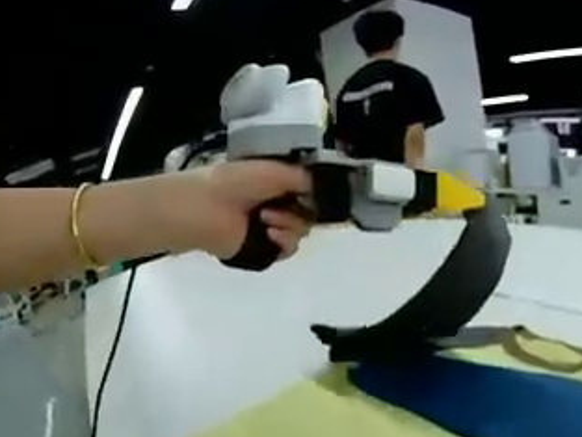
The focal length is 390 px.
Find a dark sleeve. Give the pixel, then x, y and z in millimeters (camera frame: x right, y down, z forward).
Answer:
(450, 292), at (130, 58, 298)

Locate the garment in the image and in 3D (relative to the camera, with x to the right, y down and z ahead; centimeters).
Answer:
[543, 410], at (20.0, 14.5, 23.9)

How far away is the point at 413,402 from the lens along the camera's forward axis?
0.988 feet

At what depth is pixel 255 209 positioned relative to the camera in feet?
0.858

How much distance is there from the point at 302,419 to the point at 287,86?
278 mm

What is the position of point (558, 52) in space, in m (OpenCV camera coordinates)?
(3.035, -2.383, 3.867)

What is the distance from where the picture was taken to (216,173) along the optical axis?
0.251 meters

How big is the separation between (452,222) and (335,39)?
9.122 ft

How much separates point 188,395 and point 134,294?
799mm

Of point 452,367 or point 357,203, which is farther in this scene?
point 452,367

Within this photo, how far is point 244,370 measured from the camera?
451 mm

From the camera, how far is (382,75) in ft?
4.733

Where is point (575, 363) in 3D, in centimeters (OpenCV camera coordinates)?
(27.7, 12.9, 29.3)

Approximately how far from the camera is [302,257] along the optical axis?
1096 mm

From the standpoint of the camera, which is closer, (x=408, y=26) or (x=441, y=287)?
(x=441, y=287)

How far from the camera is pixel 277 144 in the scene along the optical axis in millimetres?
260

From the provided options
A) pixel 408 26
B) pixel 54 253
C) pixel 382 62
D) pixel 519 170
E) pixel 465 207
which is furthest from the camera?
pixel 408 26

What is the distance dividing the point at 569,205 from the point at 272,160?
2471 mm

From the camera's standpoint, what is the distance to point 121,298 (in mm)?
1132
